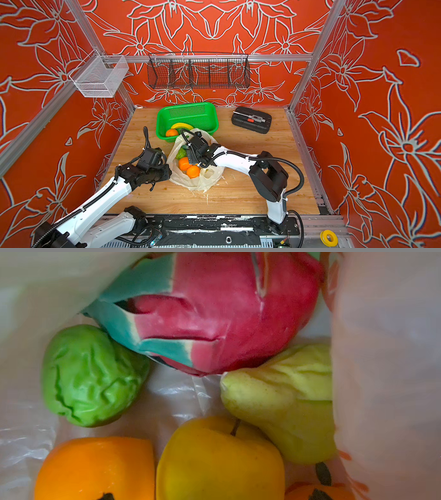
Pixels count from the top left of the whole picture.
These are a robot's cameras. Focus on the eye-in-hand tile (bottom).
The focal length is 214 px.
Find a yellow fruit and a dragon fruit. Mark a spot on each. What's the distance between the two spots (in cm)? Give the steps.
Yellow fruit: at (220, 460), depth ≈ 10.9 cm
Dragon fruit: at (214, 301), depth ≈ 11.0 cm
Gap across the image ≈ 7.6 cm
Depth gap = 11.0 − 10.9 = 0.1 cm
Distance = √(gap across the image² + depth gap²) = √(7.6² + 0.1²) = 7.6 cm
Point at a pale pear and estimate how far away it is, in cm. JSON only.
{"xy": [280, 400], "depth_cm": 11.1}
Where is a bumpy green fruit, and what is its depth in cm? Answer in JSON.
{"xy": [91, 375], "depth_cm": 13.9}
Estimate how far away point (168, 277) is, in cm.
11.4
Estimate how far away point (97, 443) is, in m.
0.13
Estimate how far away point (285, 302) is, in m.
0.11
